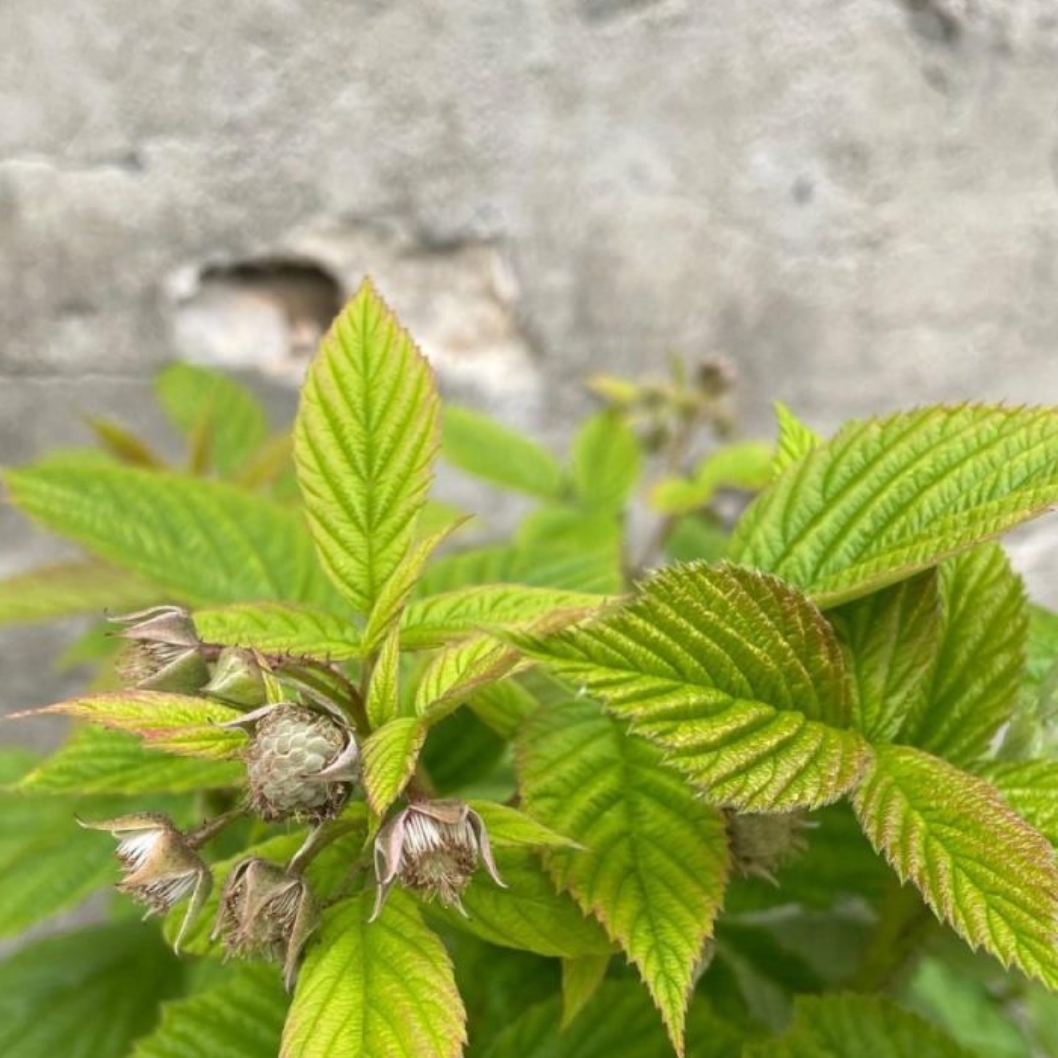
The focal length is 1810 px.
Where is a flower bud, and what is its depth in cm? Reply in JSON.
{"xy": [157, 865], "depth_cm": 22.9}
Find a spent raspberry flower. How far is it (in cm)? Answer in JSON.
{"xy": [433, 851], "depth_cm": 21.7}
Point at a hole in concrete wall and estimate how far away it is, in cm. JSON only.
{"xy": [254, 313], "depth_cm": 58.4}
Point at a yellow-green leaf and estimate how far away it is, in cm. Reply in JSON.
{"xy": [629, 845], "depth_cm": 24.0}
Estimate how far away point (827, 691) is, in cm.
24.2
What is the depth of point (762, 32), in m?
0.559
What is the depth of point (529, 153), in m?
0.565
